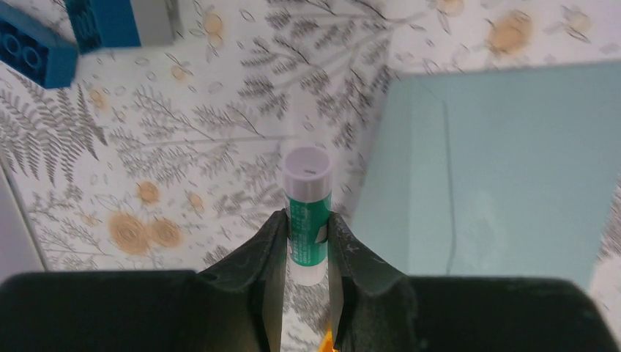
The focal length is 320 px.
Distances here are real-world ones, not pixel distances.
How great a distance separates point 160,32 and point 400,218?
0.625 feet

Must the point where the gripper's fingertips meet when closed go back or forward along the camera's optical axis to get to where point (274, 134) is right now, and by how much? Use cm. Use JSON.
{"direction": "forward", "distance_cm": 6.6}

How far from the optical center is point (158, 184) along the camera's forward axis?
0.257m

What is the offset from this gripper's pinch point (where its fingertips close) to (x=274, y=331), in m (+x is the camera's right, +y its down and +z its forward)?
(-0.010, 0.030, -0.049)

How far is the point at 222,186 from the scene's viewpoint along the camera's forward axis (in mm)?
242

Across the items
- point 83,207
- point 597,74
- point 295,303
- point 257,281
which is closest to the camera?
point 257,281

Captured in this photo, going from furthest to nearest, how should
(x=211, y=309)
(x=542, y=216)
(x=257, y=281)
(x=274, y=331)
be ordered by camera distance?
1. (x=542, y=216)
2. (x=274, y=331)
3. (x=257, y=281)
4. (x=211, y=309)

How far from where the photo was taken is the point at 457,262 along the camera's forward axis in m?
0.217

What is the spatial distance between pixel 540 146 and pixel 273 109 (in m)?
0.161

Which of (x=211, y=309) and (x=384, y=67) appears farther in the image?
(x=384, y=67)

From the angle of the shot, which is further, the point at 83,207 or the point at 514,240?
the point at 83,207

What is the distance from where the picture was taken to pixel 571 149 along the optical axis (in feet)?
0.570

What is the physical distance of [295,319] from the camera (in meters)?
0.275

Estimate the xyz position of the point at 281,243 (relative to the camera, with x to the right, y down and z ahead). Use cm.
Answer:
(-1.1, 2.3, 11.5)

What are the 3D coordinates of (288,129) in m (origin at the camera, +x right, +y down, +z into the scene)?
(-0.015, -0.033, 0.211)

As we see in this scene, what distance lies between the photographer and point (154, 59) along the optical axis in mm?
216

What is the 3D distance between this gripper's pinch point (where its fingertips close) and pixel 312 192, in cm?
2.8

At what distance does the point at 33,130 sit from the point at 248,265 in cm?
29.9

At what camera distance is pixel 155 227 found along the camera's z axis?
0.906 ft

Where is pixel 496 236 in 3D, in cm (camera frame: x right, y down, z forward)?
(12.0, 3.7, 20.3)

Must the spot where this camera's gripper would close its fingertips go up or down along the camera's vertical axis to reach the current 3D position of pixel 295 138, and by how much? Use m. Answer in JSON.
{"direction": "up", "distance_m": 0.046}

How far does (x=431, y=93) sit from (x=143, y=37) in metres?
0.168

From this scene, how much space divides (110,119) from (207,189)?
0.093 meters

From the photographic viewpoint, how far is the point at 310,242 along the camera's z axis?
143 millimetres

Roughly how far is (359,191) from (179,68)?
0.490 feet

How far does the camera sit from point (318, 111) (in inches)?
7.94

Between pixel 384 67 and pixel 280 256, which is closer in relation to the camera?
pixel 280 256
